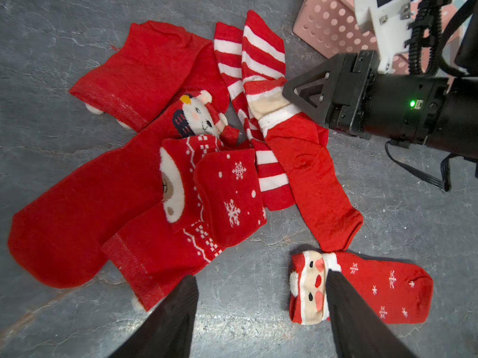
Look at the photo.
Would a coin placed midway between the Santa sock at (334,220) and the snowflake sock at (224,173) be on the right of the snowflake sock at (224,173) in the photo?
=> yes
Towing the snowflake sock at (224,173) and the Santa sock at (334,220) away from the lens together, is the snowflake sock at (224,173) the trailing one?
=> yes
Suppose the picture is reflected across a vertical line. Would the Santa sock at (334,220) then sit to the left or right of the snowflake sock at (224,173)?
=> left
